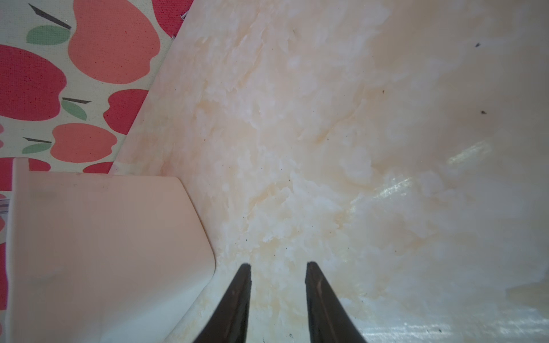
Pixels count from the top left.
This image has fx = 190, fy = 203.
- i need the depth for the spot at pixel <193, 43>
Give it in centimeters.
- Roughly 33.0cm.
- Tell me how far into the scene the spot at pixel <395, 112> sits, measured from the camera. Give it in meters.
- Roughly 0.151m.
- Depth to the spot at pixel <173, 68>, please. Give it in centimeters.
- Roughly 37.4cm.
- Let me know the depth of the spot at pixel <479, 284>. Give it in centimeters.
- Roughly 12.2cm.
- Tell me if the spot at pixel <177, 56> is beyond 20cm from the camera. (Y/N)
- Y.
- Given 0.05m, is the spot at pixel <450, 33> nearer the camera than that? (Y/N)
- N.
